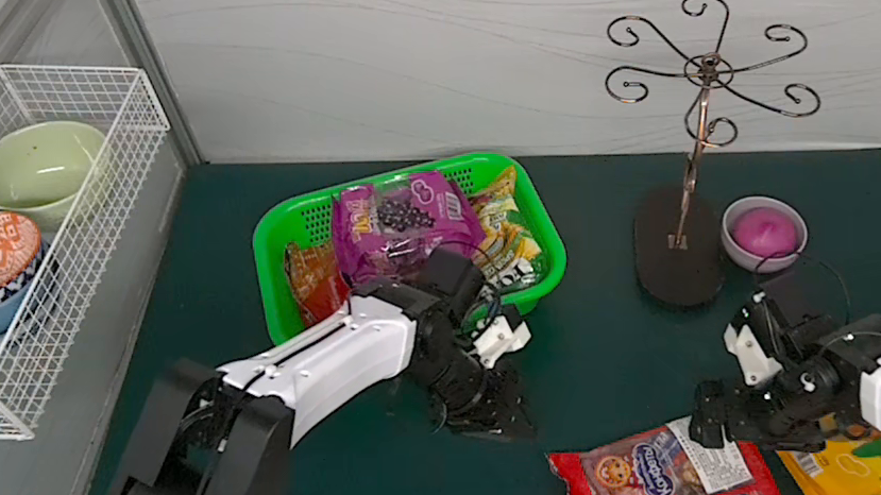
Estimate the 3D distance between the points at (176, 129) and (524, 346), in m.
0.684
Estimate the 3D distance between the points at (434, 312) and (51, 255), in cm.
30.9
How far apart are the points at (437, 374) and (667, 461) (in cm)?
29.8
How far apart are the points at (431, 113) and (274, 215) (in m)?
0.281
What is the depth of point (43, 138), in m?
0.725
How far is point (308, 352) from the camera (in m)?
0.563
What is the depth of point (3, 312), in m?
0.585
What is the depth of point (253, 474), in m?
0.468
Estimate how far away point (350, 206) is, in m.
1.041
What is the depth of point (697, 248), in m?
1.117
